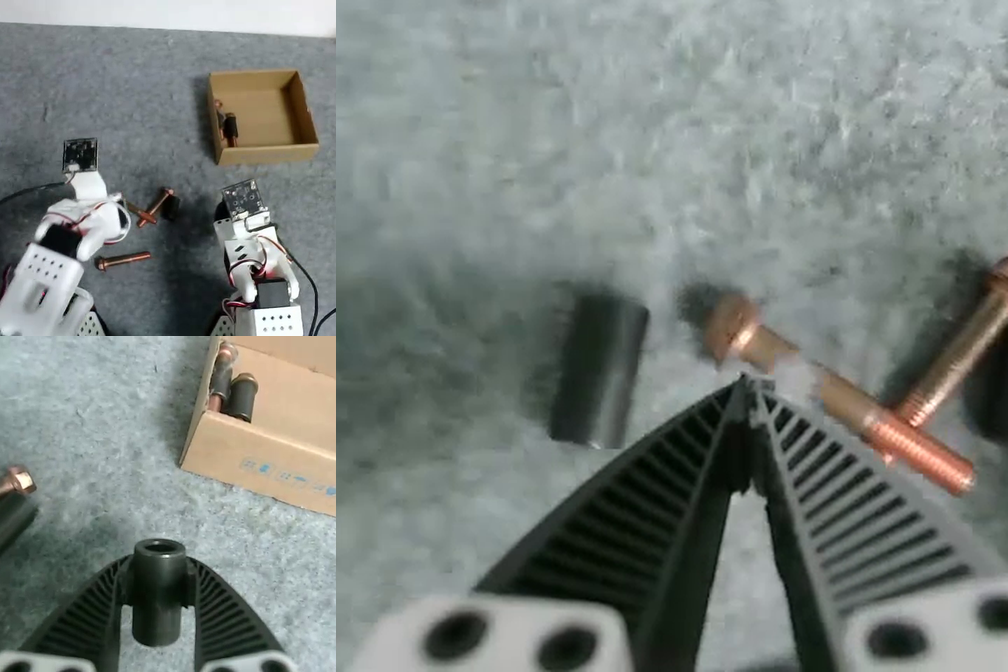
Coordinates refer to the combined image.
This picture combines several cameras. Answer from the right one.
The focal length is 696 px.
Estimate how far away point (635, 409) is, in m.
0.17
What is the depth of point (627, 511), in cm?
9.8
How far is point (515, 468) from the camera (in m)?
0.16
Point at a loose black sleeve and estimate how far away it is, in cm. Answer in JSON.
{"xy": [594, 368], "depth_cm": 15.6}
